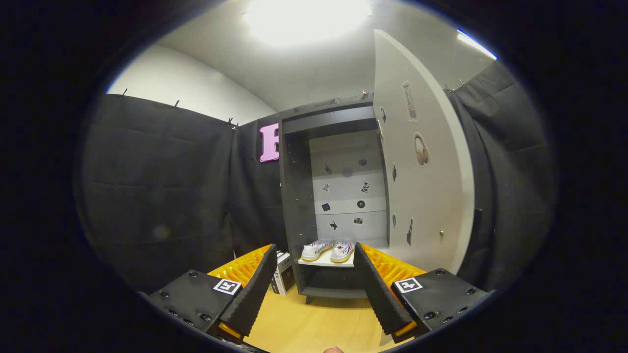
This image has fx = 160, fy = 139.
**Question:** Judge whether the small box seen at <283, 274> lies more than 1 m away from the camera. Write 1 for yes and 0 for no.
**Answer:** 0

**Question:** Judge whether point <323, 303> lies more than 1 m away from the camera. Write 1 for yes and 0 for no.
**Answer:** 0

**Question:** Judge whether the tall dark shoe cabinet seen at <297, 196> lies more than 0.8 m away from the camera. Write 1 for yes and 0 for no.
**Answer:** 0

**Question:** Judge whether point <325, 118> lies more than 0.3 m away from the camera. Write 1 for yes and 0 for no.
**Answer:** 1

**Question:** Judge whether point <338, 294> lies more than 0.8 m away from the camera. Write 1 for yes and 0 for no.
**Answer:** 0

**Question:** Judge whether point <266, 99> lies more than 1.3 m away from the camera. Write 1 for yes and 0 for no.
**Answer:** 1

